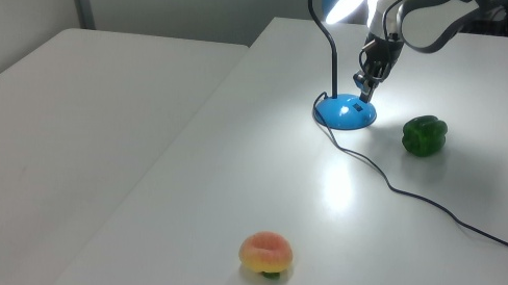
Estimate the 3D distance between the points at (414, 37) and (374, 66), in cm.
20.2
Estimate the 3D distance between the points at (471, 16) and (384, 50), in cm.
23.9
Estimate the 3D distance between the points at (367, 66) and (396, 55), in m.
0.06
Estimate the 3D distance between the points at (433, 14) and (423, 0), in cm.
3.0
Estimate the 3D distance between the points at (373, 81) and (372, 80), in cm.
0.3
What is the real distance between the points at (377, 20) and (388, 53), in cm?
7.5
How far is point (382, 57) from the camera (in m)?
1.25
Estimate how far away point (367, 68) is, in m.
1.27
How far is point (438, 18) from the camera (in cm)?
103.4
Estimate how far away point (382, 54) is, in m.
1.24
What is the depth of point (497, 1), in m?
0.98
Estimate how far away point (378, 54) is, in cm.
124.2
